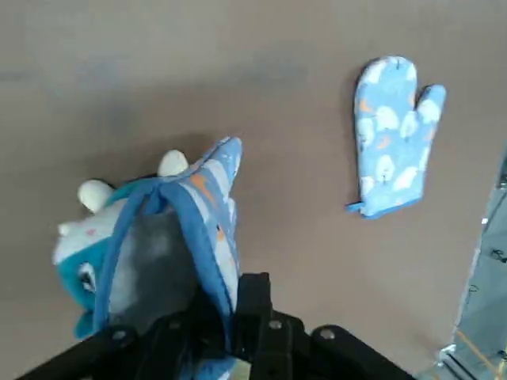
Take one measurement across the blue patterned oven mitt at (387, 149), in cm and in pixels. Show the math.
True size ≈ 25.9 cm
Endpoints: (372, 218), (408, 60)
Apparent size = √((408 − 372)² + (218 − 60)²) = 162 px
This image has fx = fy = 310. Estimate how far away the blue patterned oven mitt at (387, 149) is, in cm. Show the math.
Depth = focal length × true size ÷ apparent size = 310 × 25.9 ÷ 162 = 49.6 cm
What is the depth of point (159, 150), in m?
0.39
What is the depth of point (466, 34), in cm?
48.0
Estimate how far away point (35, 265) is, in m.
0.40
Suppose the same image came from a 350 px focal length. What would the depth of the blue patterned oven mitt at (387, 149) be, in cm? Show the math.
Depth = focal length × true size ÷ apparent size = 350 × 25.9 ÷ 162 = 56.0 cm
